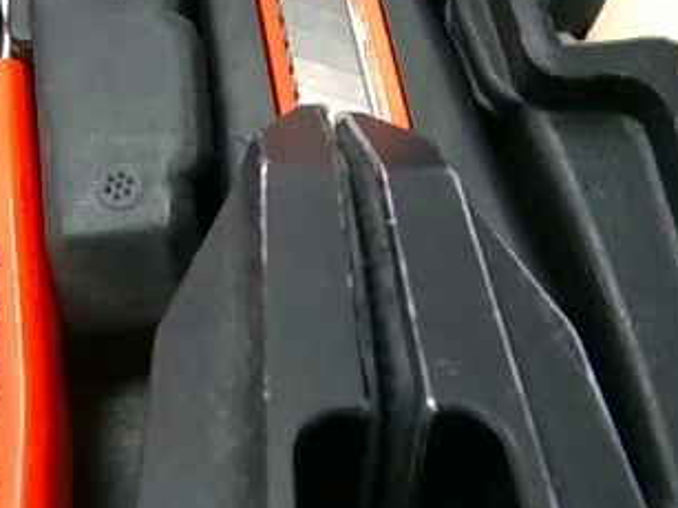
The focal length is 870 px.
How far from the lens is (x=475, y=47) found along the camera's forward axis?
4.24 inches

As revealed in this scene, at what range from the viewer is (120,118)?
103 mm

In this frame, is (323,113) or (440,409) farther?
(323,113)

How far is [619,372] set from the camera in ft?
0.305

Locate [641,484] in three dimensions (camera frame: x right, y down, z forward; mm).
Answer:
(30, 22, 90)

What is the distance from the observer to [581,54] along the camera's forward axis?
0.100 metres

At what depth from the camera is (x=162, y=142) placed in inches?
3.97

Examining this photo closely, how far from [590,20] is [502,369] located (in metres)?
0.064

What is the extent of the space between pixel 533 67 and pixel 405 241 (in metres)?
0.042

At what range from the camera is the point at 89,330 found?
0.099 meters

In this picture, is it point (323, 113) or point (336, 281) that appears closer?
point (336, 281)

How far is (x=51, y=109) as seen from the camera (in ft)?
0.339

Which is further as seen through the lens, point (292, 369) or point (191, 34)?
point (191, 34)

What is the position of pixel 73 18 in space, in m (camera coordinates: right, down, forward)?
(-0.035, -0.031, 0.109)

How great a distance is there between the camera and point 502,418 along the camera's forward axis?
0.195 feet

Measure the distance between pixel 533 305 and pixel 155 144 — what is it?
5.2cm

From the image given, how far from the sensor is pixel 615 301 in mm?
95

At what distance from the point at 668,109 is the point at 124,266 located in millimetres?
63

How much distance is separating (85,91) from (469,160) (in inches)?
1.88

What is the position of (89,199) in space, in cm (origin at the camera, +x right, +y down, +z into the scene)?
(-2.9, -0.6, 9.8)
